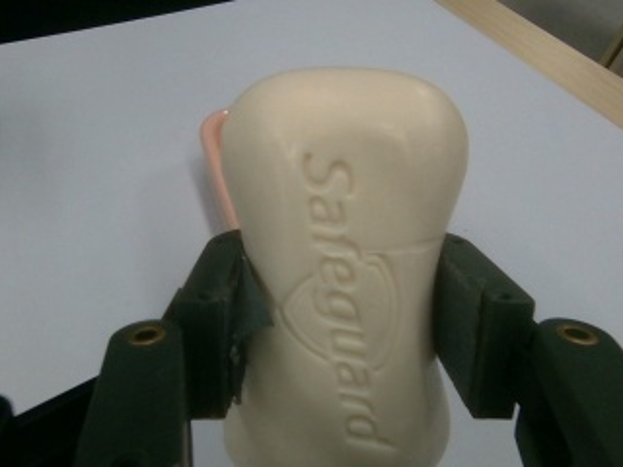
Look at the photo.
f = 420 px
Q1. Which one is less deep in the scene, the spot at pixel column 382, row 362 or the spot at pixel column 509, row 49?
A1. spot at pixel column 382, row 362

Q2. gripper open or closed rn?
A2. Closed on the soap bar

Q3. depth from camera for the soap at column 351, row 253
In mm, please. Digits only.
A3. 81

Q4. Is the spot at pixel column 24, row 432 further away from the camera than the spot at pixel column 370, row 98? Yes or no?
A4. No

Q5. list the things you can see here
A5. A cream Safeguard soap bar, dark gripper jaws, a partly hidden pink object and a white tabletop.

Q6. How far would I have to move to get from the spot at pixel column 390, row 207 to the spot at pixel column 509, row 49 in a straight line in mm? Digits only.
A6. 387

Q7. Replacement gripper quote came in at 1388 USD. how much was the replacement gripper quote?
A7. 1388 USD

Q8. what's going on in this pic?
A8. A cream bar of Safeguard soap is held between two dark gripper jaws above a white table, with something pink partly hidden behind it.

